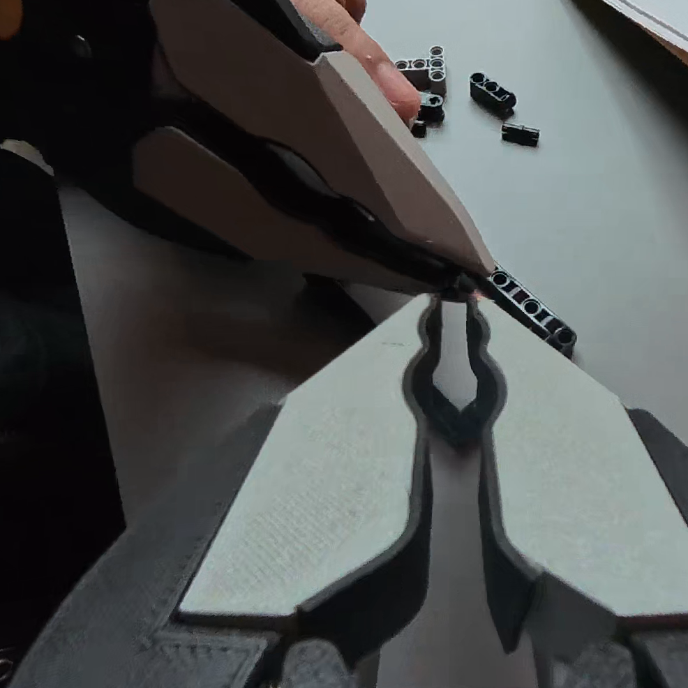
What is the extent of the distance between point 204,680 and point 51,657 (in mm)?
17

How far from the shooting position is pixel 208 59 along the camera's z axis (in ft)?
0.471

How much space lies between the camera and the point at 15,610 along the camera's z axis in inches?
7.96

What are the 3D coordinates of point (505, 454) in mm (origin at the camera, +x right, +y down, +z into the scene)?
(25, 17, 82)

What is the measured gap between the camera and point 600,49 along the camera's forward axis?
247mm

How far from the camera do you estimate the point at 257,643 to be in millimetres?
64

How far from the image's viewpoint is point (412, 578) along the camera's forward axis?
2.94 inches

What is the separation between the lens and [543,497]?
0.074 m

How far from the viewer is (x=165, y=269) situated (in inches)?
9.40

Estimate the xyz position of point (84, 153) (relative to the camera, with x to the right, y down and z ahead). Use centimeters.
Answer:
(-7.0, -5.4, 17.9)

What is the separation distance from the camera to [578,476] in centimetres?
7.6

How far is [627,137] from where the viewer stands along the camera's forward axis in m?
0.221

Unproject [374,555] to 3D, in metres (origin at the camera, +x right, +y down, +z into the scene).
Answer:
(0.005, 0.026, 0.070)
